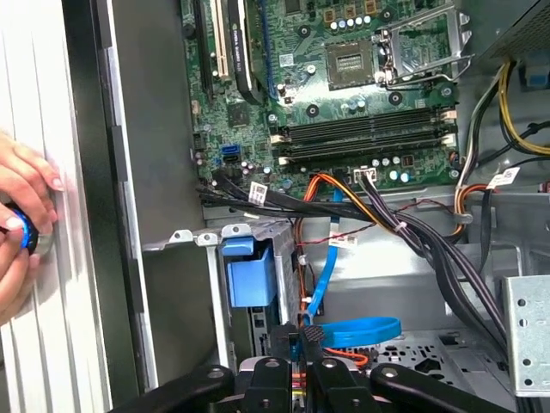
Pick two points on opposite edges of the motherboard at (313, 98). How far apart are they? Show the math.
Actual size ≈ 24.9 cm
Endpoints: (191, 98), (457, 98)
Size in the image = 457 − 191 = 266 px
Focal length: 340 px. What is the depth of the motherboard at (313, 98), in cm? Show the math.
Depth = focal length × actual size / size in the image = 340 × 24.9 / 266 = 31.8 cm
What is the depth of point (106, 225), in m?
0.190
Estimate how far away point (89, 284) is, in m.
0.396
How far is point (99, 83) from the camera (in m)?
0.187
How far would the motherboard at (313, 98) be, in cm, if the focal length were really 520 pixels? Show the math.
Depth = focal length × actual size / size in the image = 520 × 24.9 / 266 = 48.7 cm
